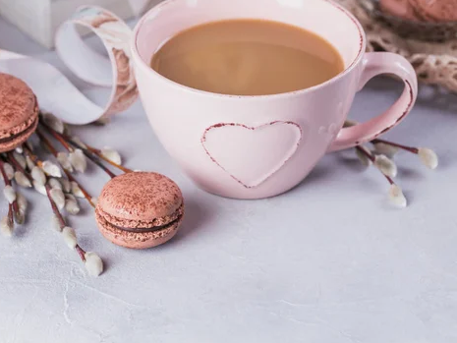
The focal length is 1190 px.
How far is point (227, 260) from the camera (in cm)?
54.3
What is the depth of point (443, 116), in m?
0.629
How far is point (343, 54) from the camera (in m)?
0.567
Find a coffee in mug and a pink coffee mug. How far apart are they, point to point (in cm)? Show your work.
Coffee in mug: pixel (248, 58), depth ≈ 57.1 cm
Pink coffee mug: pixel (261, 122), depth ≈ 52.8 cm
Gap in the image plane ≈ 3.2 cm
Depth gap = 57.1 - 52.8 = 4.3 cm
Total distance = sqrt(gap in the image plane^2 + depth gap^2) = sqrt(3.2^2 + 4.3^2) = 5.4 cm
